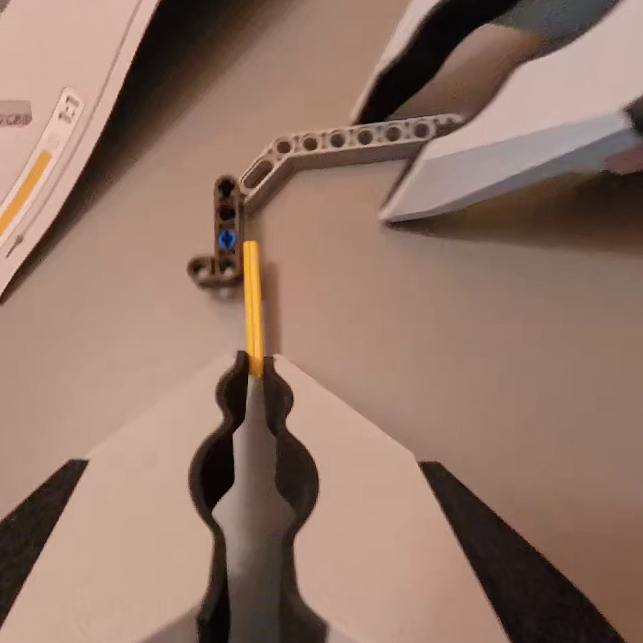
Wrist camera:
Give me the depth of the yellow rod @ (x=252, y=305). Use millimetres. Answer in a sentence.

From the viewpoint of this photo, the yellow rod @ (x=252, y=305) is 157 mm away.

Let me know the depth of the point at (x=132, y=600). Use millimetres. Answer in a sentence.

The distance from the camera to the point at (x=132, y=600) is 64 mm.

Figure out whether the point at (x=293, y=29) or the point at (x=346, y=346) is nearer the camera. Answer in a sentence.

The point at (x=346, y=346) and the point at (x=293, y=29) differ in depth, and the closer of them is the point at (x=346, y=346).

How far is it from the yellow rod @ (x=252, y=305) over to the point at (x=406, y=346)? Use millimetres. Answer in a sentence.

The real-world distance between the yellow rod @ (x=252, y=305) and the point at (x=406, y=346) is approximately 46 mm.

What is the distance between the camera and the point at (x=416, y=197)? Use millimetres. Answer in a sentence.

From where the picture was taken, the point at (x=416, y=197) is about 160 mm away.

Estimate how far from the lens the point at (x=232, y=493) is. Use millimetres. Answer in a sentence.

As far as I can tell, the point at (x=232, y=493) is 151 mm from the camera.

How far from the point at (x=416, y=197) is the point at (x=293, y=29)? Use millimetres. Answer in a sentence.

Going straight from the point at (x=293, y=29) to the point at (x=416, y=197) covers 80 mm.

